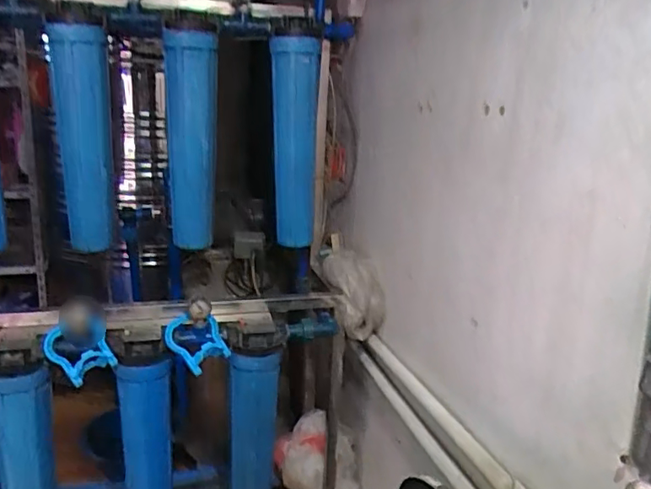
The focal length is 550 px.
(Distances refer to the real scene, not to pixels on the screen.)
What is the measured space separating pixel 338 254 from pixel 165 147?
2.540 feet

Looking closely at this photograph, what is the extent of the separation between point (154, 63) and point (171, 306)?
1.006m

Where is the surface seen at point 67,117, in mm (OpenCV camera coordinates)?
(-594, -293, 1277)

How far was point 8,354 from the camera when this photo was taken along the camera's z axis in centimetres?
113.9

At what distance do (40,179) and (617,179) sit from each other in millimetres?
2540

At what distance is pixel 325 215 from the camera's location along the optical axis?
171.6 cm

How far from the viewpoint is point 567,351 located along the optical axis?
74.5cm

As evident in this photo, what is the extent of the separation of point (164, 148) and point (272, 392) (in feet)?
3.525

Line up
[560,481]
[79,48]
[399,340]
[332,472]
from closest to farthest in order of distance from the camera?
[560,481] → [79,48] → [399,340] → [332,472]

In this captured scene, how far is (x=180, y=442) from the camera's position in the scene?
1862mm

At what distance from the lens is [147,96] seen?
81.55 inches

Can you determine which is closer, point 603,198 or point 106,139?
point 603,198

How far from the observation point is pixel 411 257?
4.316 ft

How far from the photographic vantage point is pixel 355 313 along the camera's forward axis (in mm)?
1441

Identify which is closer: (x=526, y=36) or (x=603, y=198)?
(x=603, y=198)

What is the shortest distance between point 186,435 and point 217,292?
0.483 m

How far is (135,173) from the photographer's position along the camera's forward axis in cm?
212.4

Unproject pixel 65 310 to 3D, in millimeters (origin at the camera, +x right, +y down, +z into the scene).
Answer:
(-564, 143, 1200)

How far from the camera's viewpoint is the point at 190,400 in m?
1.717

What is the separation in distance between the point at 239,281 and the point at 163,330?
53.0 centimetres

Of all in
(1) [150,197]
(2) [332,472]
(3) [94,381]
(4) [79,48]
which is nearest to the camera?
(4) [79,48]

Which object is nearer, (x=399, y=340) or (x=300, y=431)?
(x=399, y=340)

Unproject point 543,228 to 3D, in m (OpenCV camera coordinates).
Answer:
(0.308, -0.023, 0.784)
